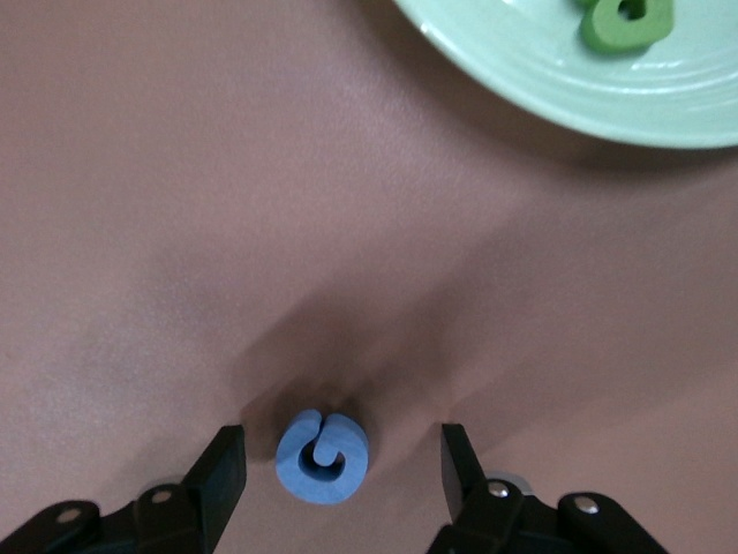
Question: What does the arm have to do, in the gripper's frame, to bring its fingertips to the pale green plate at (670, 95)? No need to be exact.
Answer: right: 10 cm / up: 12 cm / back: 2 cm

